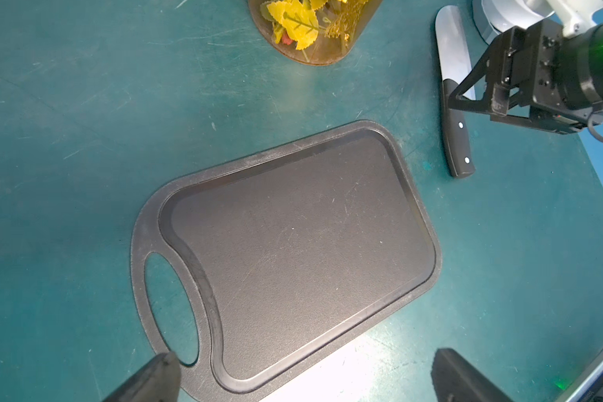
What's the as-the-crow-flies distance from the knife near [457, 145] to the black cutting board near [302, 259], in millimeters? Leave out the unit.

240

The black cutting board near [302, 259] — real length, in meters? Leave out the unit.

0.311

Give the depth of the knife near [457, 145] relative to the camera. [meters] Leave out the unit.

0.337

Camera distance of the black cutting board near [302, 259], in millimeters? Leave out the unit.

270

